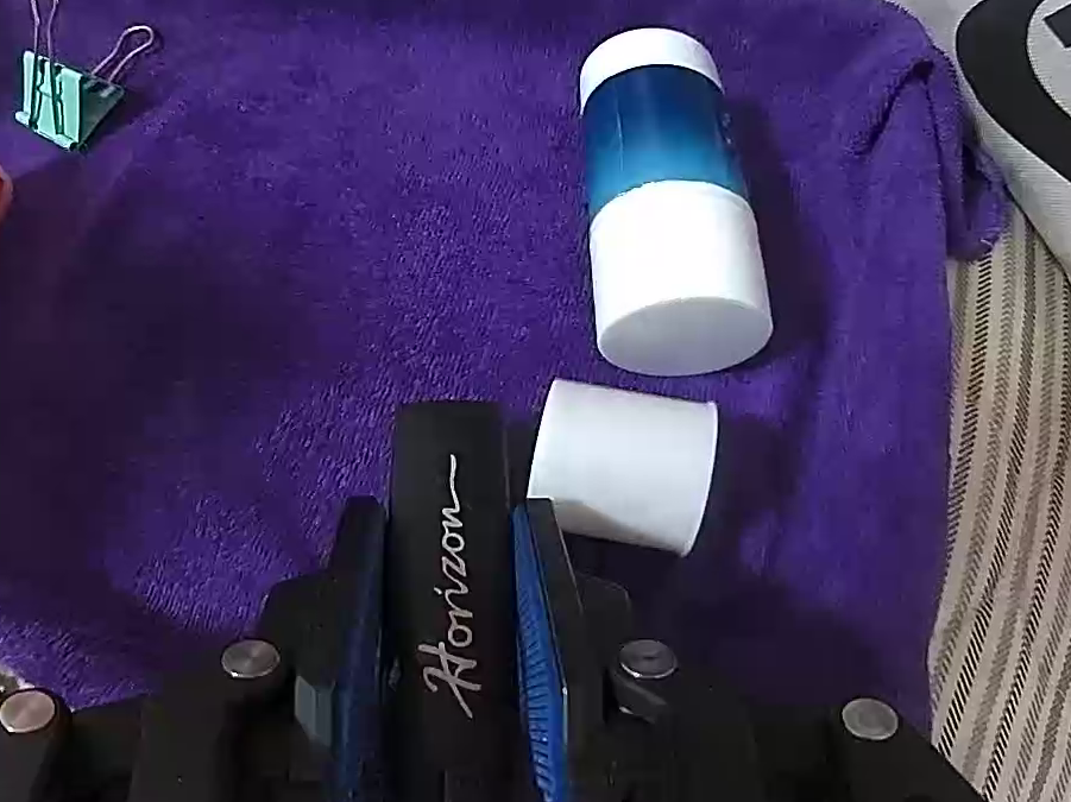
relative to the camera, is the white cap located at column 622, row 461 farther or closer than the green binder clip?
=> closer
The white cap located at column 622, row 461 is where the green binder clip has to end up. Which way does it move, left or right?
=> right
Does the white cap located at column 622, row 461 come in wider than 0.6 inches?
=> yes
With respect to the green binder clip, does the white cap located at column 622, row 461 appear down or up in the frame?
=> down
